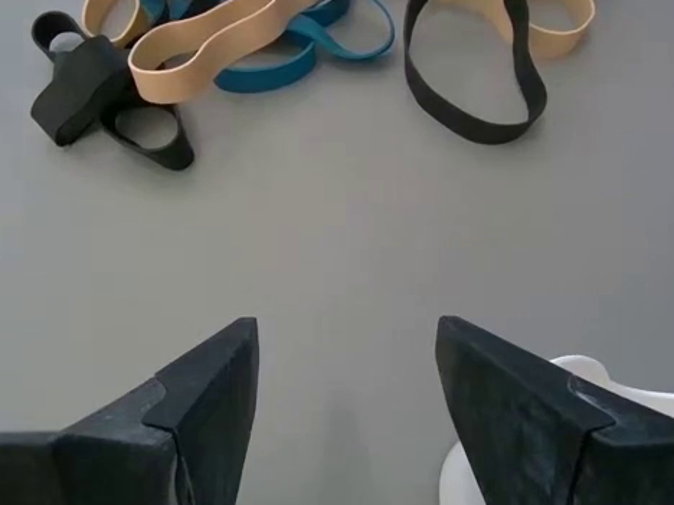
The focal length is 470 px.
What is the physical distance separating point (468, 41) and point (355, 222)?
130 mm

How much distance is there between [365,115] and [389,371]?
0.415 feet

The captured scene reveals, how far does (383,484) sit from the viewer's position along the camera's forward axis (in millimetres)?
165

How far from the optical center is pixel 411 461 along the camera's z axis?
169 millimetres

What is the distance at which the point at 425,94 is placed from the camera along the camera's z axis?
23.5cm

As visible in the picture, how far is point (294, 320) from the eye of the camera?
7.45 inches

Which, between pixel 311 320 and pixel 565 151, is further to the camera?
pixel 565 151

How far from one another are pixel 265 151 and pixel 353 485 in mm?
150

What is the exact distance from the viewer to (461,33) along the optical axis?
0.859 feet

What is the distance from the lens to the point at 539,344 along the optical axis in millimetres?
189

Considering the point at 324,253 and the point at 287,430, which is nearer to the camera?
the point at 287,430

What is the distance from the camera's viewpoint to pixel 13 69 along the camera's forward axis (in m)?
0.242

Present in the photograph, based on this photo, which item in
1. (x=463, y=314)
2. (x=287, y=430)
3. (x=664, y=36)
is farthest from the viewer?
(x=664, y=36)

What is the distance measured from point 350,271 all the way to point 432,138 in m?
0.081

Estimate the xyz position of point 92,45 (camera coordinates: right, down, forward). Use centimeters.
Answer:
(-11.5, -9.8, 21.2)

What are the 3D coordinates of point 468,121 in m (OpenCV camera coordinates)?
(0.062, -0.062, 0.226)

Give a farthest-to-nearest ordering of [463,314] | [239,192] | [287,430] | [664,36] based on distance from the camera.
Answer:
1. [664,36]
2. [239,192]
3. [463,314]
4. [287,430]

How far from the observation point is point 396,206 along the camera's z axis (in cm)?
21.4

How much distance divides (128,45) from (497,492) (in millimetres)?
264

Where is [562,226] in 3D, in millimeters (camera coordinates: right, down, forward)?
(99, -11, 213)

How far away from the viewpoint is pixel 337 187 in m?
0.217

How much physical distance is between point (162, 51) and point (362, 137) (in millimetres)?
106
